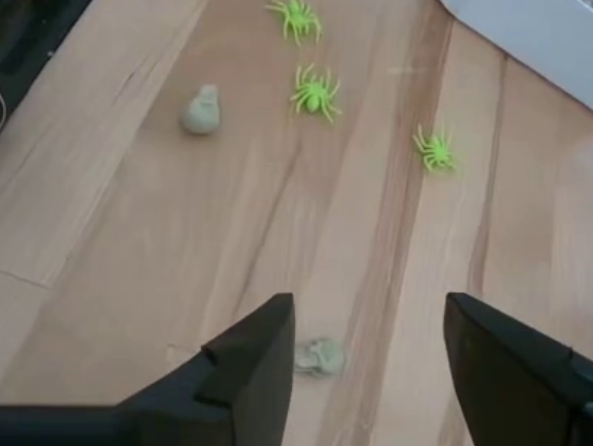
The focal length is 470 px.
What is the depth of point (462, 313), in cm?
9.3
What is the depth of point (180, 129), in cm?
21.4
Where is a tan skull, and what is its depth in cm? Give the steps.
Position in the image: (318, 355)
Endpoints: (318, 338), (318, 377)
Size in the image = 377 - 338 = 39 px
Actual size ≈ 1.6 cm
Distance from the camera = focal length * actual size / size in the image = 470 * 1.6 / 39 = 19.3 cm
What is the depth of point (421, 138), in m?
0.27
